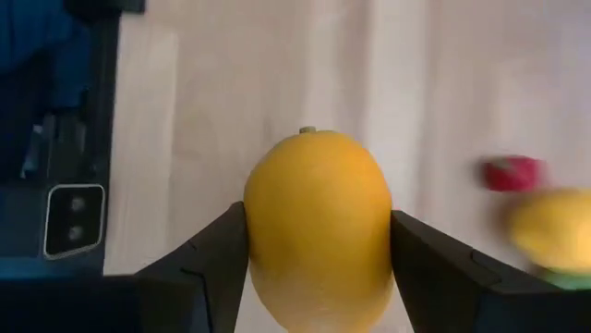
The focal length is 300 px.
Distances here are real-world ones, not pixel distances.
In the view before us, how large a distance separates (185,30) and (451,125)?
8.21 inches

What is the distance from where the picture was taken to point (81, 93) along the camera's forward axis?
21.8cm

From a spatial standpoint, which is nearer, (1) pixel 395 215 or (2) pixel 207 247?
(2) pixel 207 247

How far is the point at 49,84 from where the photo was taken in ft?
0.714

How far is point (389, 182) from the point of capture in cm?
21.9

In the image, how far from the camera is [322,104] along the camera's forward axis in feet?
0.721

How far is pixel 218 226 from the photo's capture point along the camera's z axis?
8.6cm

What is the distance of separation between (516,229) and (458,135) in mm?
74

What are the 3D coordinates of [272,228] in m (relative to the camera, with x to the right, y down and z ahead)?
(-0.008, 0.019, 0.094)

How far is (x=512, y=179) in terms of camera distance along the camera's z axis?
193 mm

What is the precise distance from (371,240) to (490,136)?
0.181 metres

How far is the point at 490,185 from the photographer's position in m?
0.206

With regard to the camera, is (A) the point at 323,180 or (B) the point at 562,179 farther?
(B) the point at 562,179

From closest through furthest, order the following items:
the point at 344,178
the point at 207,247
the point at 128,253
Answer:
the point at 207,247 → the point at 344,178 → the point at 128,253

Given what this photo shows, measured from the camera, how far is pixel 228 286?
76 mm

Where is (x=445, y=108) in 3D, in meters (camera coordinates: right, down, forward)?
(0.110, -0.044, 0.220)

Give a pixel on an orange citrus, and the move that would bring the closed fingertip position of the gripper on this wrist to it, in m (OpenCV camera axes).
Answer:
(318,217), offset (-0.004, -0.004, -0.019)

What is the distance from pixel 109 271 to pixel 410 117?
0.249 meters
